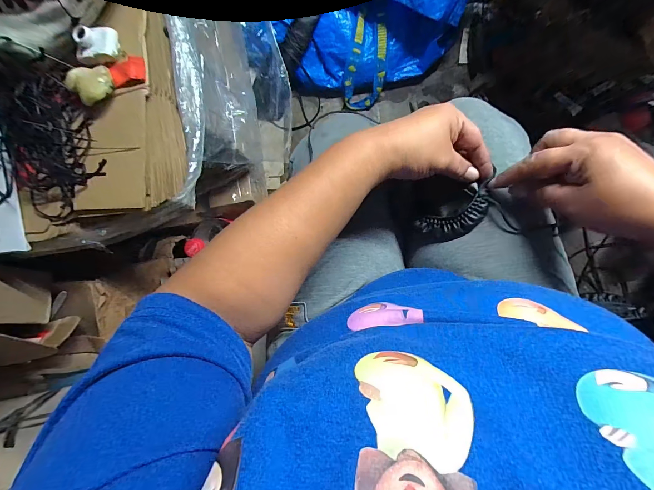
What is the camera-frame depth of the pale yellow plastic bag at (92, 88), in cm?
31.2
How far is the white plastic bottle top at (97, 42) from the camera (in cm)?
31.8
